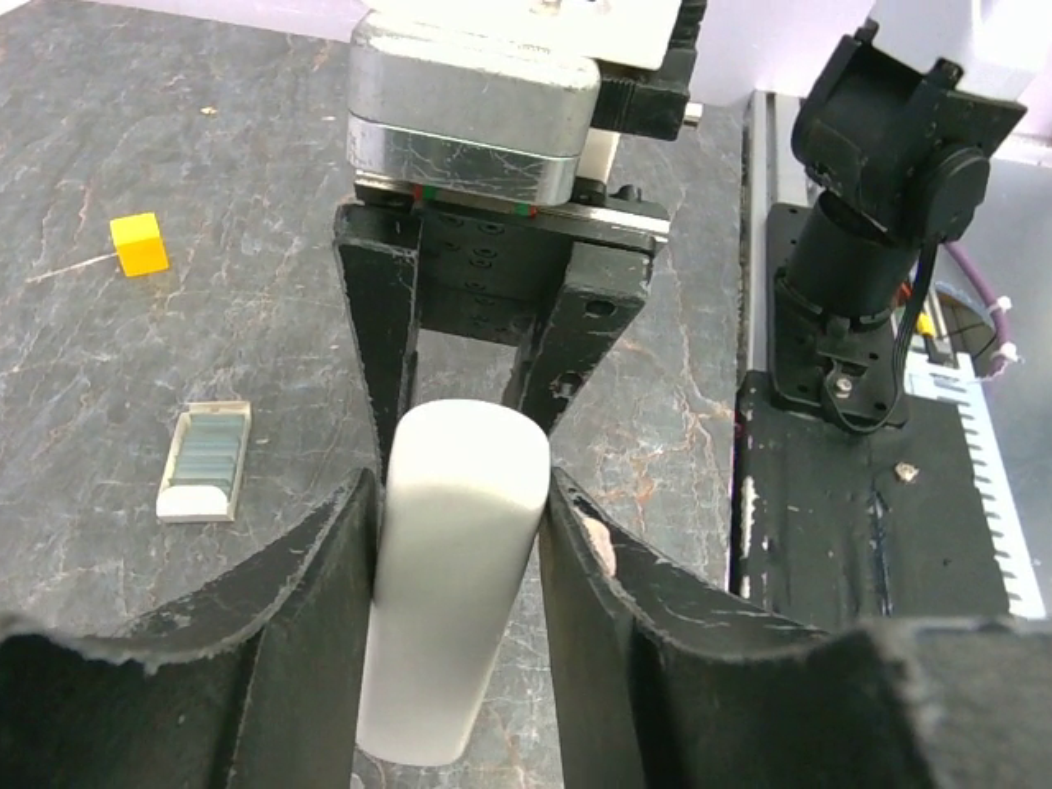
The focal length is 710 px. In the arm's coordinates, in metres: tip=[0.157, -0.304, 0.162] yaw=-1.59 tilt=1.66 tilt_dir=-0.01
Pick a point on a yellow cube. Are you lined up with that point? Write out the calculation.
Yellow cube: at (138, 242)
Going straight down, the gripper lands at: (454, 741)
Error right in the picture ≈ -0.186 m
Error up in the picture ≈ 0.261 m
Picture right, in the arm's axes = (cos(yaw), sin(yaw)) = (cos(-1.59), sin(-1.59)) = (-0.019, -1.000)
Picture up, in the arm's axes = (-sin(yaw), cos(yaw)) = (1.000, -0.019)
Move = error right × picture right + error up × picture up = -0.186 × (-0.019, -1.000) + 0.261 × (1.000, -0.019) = (0.265, 0.181) m
New position = tip + move = (0.157, -0.304) + (0.265, 0.181) = (0.422, -0.123) m
Length of the move = √(0.265² + 0.181²) = 0.321 m
Lined up (within 0.02 m)? 0.321 ≥ 0.02, so no
